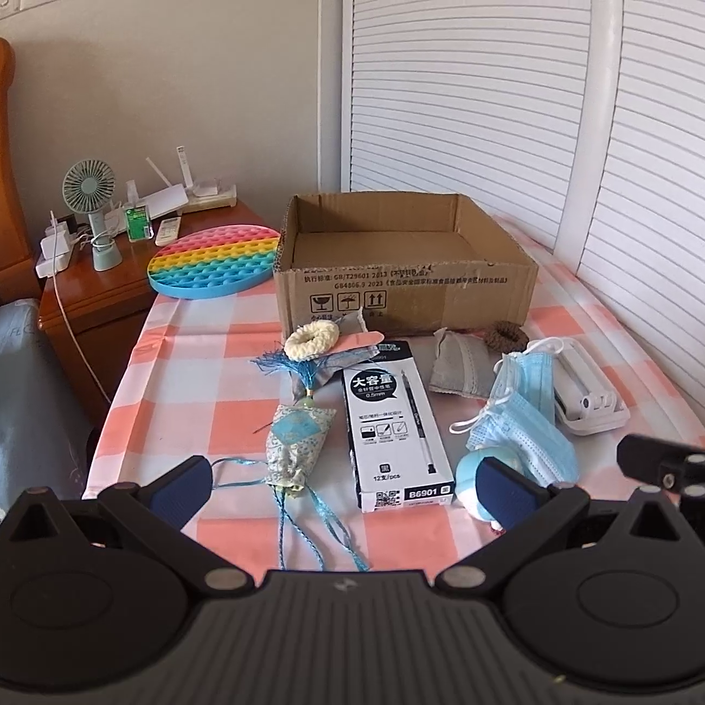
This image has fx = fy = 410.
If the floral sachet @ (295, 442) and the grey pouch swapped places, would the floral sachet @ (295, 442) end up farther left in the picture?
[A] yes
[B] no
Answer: [B]
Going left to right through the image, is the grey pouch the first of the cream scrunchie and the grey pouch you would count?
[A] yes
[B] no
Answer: [B]
